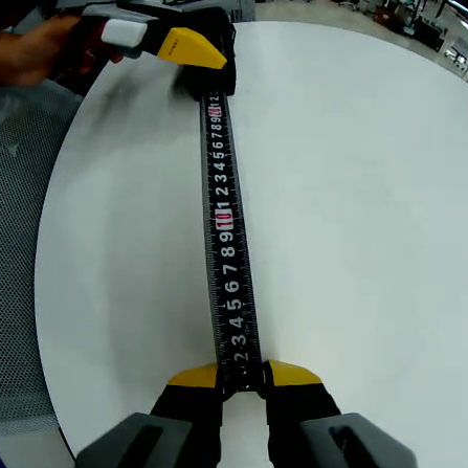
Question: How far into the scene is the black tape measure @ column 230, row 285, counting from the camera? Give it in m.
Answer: Roughly 0.113 meters.

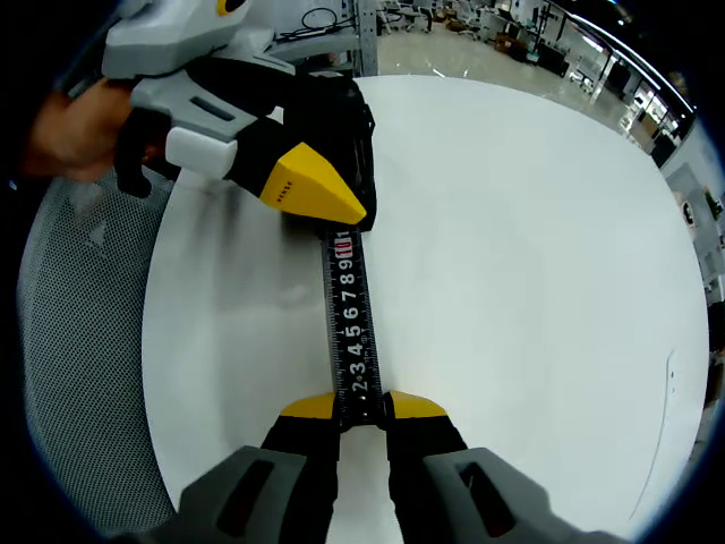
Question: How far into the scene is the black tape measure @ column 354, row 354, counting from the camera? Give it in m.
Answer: Roughly 0.113 meters.

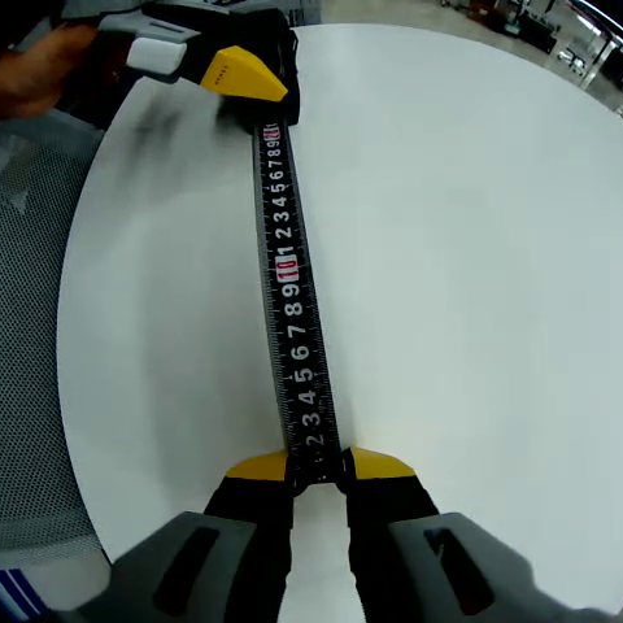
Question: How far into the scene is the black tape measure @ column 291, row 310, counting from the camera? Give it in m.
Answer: Roughly 0.116 meters.

